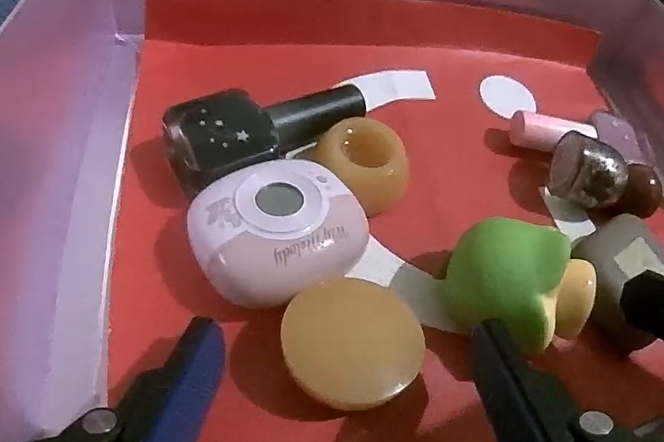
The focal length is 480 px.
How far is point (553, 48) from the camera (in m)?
0.251
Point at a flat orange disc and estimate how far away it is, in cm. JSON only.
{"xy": [353, 342], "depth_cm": 11.6}
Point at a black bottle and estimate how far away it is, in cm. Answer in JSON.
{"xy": [257, 123], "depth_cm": 15.7}
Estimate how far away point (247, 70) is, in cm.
20.2
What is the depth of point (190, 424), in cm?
8.7
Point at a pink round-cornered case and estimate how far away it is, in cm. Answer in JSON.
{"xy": [276, 234], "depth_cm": 12.6}
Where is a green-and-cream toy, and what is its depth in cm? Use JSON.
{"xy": [511, 280], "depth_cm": 12.6}
